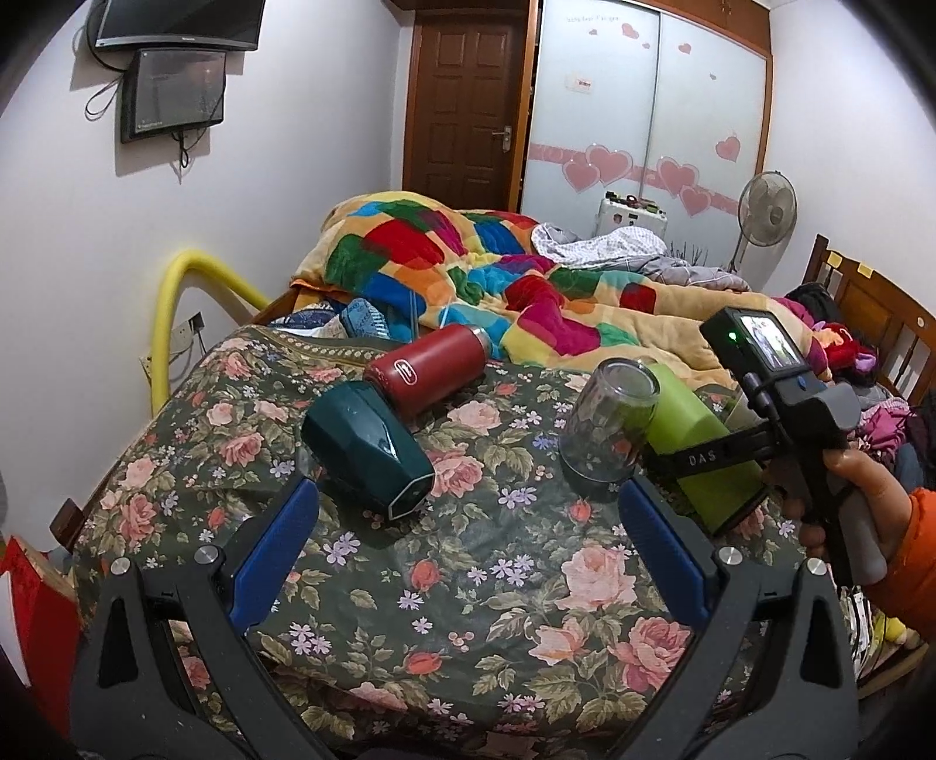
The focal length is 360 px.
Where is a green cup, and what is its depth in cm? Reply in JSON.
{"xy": [681, 410], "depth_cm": 26.3}
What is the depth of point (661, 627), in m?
0.17
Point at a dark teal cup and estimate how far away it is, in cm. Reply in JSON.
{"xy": [369, 451], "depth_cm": 21.8}
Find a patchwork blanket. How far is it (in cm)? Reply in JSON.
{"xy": [468, 263], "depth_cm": 85.1}
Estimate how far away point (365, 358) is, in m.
0.53
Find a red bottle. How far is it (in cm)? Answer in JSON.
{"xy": [427, 369], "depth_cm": 30.1}
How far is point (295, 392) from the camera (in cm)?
42.4
